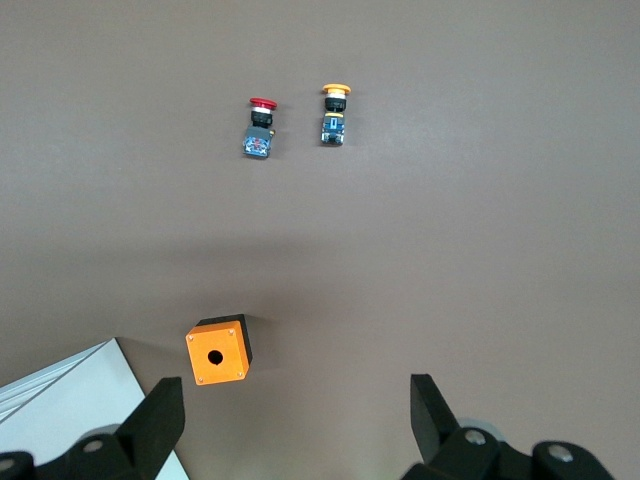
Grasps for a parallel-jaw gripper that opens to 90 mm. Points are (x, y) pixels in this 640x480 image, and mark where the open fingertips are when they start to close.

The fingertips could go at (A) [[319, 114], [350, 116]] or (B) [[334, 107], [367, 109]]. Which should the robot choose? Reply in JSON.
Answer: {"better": "A", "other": "finger_hits_object"}

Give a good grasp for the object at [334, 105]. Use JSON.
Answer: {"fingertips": [[318, 115], [351, 117]]}

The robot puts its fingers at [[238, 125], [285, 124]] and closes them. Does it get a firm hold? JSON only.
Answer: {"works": true}

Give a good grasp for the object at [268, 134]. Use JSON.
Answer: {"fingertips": [[243, 126], [282, 132]]}

